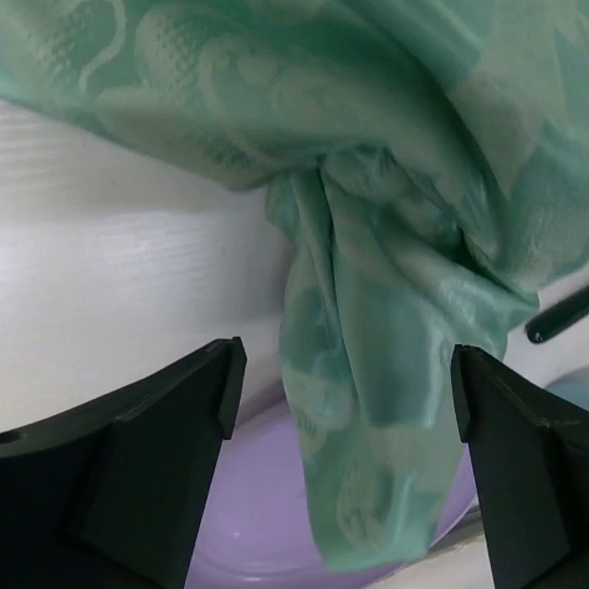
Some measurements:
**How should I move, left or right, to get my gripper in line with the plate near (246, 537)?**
Left.

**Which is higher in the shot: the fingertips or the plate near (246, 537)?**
The fingertips.

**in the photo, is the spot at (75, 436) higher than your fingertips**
No.

